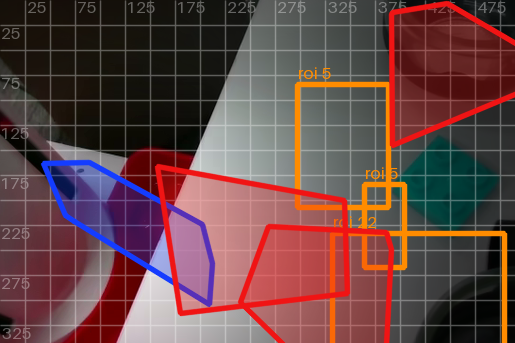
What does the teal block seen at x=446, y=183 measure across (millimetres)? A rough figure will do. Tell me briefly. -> Width-wise, the teal block seen at x=446, y=183 comes in at 30 mm.
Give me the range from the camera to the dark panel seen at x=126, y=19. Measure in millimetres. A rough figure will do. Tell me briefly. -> The depth of the dark panel seen at x=126, y=19 is 832 mm.
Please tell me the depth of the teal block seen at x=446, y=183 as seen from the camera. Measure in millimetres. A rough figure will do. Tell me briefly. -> In this image, the depth of the teal block seen at x=446, y=183 is roughly 233 mm.
